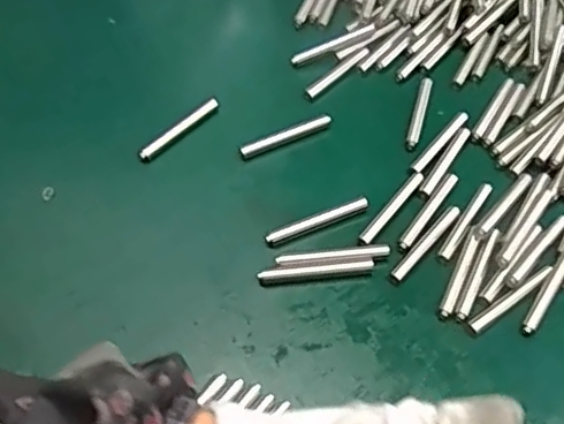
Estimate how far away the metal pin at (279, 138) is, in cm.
40.5
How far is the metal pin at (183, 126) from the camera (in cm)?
40.8
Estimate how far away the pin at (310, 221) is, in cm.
37.0
